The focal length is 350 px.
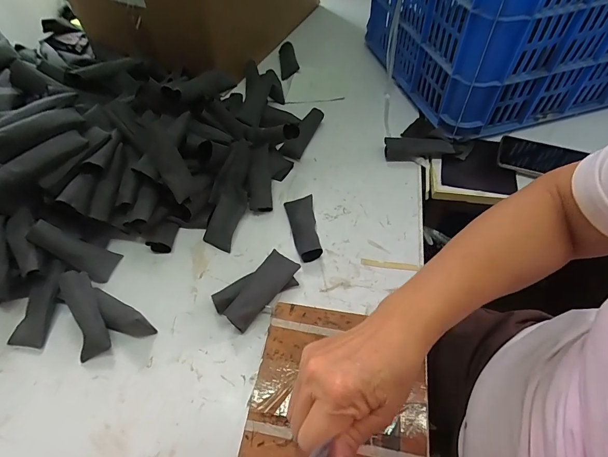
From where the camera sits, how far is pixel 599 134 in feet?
2.060

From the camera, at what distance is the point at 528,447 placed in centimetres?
28.1

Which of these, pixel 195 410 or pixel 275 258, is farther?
pixel 275 258

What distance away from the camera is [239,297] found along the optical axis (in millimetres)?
414

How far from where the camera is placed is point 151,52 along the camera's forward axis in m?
0.685

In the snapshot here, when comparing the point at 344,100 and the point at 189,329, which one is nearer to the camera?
the point at 189,329

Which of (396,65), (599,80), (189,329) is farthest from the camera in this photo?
(396,65)

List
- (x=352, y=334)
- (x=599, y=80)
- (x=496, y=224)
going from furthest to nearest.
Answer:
1. (x=599, y=80)
2. (x=496, y=224)
3. (x=352, y=334)

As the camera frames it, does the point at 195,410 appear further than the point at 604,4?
No

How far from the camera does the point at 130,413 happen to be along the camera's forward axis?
0.374 meters

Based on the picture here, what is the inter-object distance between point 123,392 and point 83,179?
265 mm

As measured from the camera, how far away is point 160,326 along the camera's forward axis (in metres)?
0.427

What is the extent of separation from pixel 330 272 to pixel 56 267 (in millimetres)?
349

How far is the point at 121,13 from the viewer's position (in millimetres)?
639

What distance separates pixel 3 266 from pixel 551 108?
0.822 m

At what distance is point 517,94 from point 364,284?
37.9 centimetres

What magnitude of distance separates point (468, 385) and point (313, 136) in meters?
0.445

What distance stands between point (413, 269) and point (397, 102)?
34.4cm

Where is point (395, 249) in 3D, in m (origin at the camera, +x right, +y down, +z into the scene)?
(0.125, 0.028, 0.477)

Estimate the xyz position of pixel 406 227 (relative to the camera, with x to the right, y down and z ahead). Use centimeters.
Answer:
(14.6, -0.1, 49.2)

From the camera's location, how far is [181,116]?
1.574ft

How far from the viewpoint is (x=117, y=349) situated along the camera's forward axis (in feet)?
1.366

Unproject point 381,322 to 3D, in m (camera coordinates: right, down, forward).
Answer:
(0.056, 0.069, 0.254)
